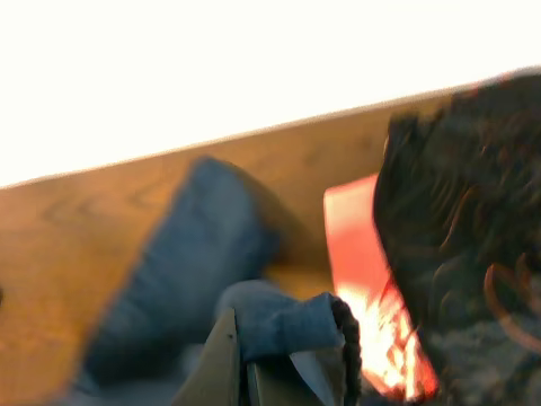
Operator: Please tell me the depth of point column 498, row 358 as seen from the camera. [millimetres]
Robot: around 418 millimetres
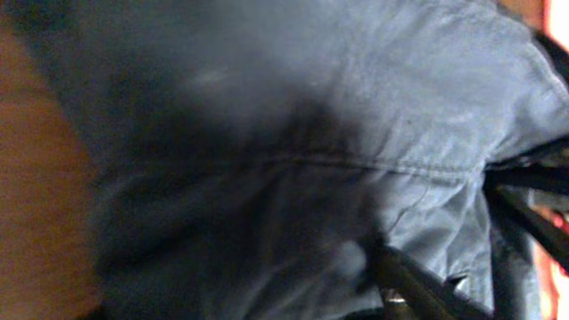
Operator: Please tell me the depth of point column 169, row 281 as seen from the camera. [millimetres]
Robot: around 70 millimetres
